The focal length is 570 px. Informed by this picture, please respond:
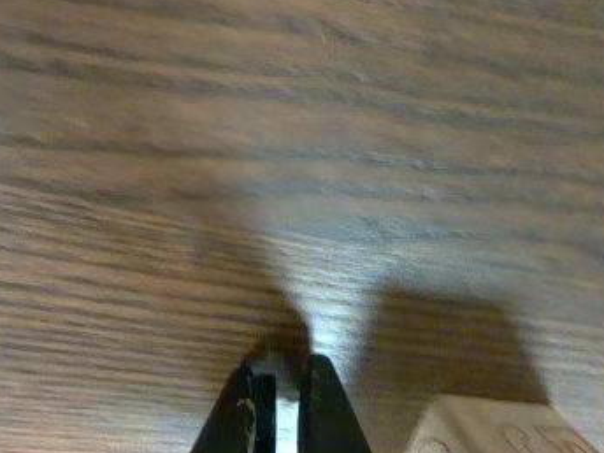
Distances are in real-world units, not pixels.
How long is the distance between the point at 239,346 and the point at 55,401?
0.101 feet

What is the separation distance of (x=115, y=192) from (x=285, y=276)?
1.20 inches

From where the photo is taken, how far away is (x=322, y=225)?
3.65 inches

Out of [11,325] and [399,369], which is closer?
[11,325]

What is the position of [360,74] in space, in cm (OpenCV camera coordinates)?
(0.9, -2.3, 8.6)

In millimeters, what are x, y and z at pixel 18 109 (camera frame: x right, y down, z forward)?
(-38, -16, 74)

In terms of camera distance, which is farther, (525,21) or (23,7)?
(525,21)

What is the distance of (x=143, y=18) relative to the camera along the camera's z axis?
74 millimetres

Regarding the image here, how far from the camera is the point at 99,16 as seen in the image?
0.073 meters

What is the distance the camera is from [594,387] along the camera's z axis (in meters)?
0.123

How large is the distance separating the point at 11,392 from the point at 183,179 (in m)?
0.044

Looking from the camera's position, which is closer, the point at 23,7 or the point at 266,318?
the point at 23,7

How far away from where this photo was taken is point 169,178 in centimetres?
8.3

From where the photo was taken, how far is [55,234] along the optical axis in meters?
0.081

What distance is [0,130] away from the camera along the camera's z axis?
0.244 feet

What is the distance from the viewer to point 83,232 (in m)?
0.082

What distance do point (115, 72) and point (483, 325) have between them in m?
0.079

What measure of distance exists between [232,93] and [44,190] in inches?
1.19

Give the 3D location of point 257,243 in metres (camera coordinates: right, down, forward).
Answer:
(-0.007, 0.003, 0.091)

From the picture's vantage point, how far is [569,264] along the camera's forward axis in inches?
4.32
